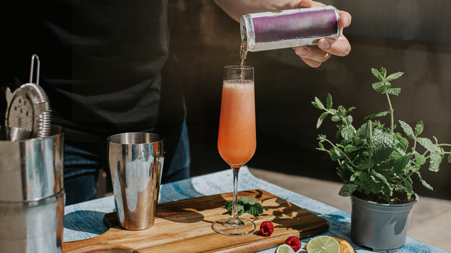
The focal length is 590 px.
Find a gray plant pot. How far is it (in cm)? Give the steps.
Position in the image: (380, 224)
Opposite edges: (351, 222), (408, 226)
Size in the image = √((408 - 351)² + (226 - 222)²) = 57 px
Real size ≈ 8.0 cm
Distance from the camera = focal length × real size / size in the image = 590 × 8.0 / 57 = 82.8 cm
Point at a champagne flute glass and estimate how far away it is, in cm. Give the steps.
Position in the image: (237, 137)
Opposite edges: (233, 234), (239, 66)
Size in the image = √((239 - 233)² + (234 - 66)²) = 168 px
Real size ≈ 25.9 cm
Distance from the camera = focal length × real size / size in the image = 590 × 25.9 / 168 = 91.0 cm
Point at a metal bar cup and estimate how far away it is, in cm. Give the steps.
Position in the image: (136, 177)
Opposite edges: (135, 133), (136, 229)
Size in the image = √((136 - 135)² + (229 - 133)²) = 96 px
Real size ≈ 13.8 cm
Distance from the camera = focal length × real size / size in the image = 590 × 13.8 / 96 = 84.8 cm
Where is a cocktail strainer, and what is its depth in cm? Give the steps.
Position in the image: (29, 110)
Opposite edges: (25, 138), (34, 54)
Size in the image = √((34 - 25)² + (138 - 54)²) = 84 px
Real size ≈ 9.4 cm
Distance from the camera = focal length × real size / size in the image = 590 × 9.4 / 84 = 66.0 cm
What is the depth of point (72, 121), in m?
1.060
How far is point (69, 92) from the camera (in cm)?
106.4
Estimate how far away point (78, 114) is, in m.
1.067
